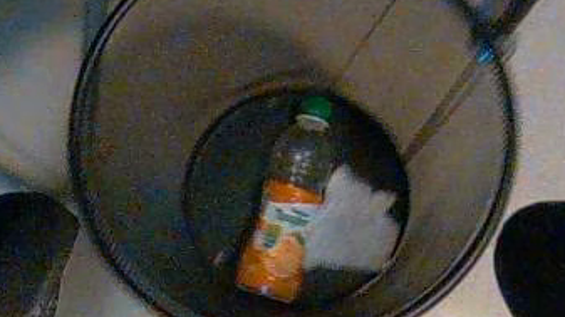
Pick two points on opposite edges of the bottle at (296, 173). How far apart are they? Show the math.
True size ≈ 17.4 cm
Edge pixels: (264, 294), (317, 98)
Apparent size = sqrt((317 - 264)^2 + (294 - 98)^2) = 203 px
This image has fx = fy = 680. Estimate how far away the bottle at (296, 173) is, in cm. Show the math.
Depth = focal length * true size / apparent size = 680 * 17.4 / 203 = 58.3 cm
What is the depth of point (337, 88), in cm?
58.5
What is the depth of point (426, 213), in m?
0.525
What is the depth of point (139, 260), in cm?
40.0
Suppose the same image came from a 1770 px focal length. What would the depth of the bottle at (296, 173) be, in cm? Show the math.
Depth = focal length * true size / apparent size = 1770 * 17.4 / 203 = 151.7 cm
